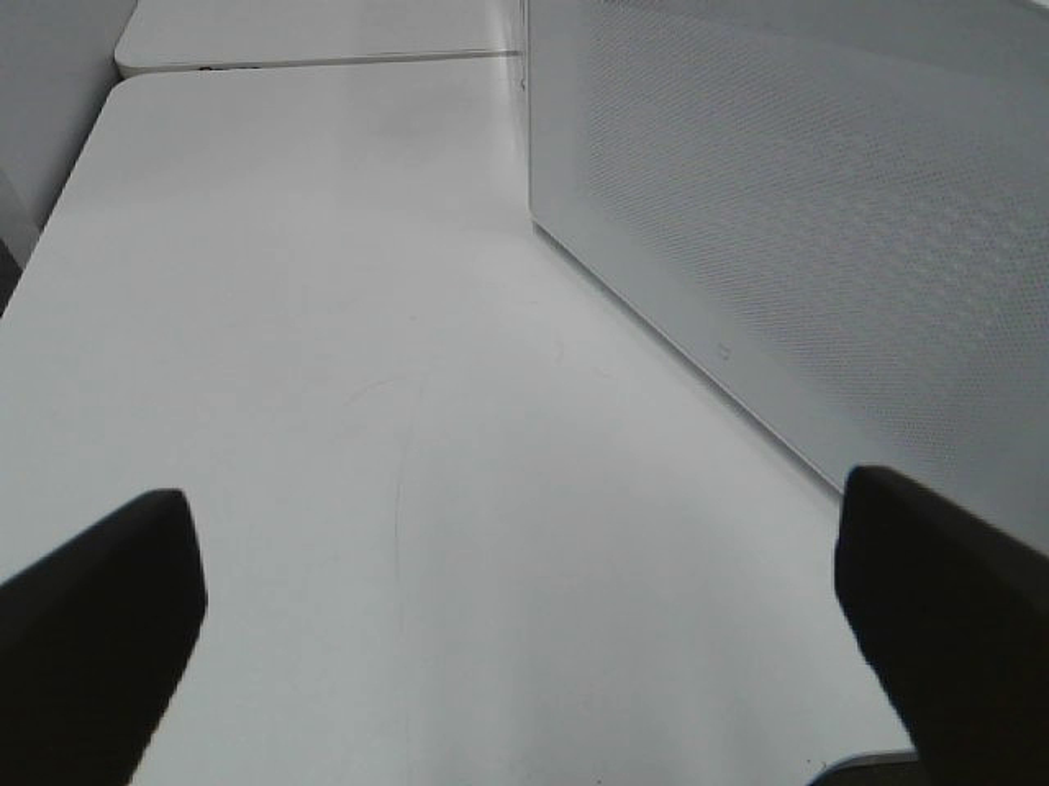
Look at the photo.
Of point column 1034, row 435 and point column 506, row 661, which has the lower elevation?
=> point column 506, row 661
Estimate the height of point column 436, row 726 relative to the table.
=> approximately 0.0 cm
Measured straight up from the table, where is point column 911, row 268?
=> approximately 14.6 cm
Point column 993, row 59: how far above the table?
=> approximately 22.6 cm
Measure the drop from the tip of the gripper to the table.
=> approximately 24.5 cm
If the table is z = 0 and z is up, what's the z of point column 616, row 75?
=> approximately 14.2 cm
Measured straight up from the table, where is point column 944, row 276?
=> approximately 15.1 cm
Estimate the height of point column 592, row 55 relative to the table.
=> approximately 14.4 cm
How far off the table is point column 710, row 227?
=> approximately 10.0 cm
